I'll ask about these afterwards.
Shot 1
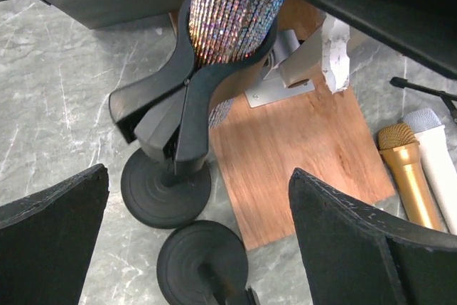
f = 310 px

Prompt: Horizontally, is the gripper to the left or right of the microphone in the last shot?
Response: Left.

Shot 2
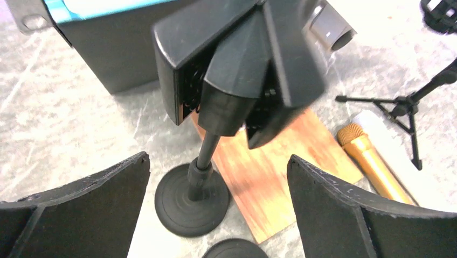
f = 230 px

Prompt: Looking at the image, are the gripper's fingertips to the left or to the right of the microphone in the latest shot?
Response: Left.

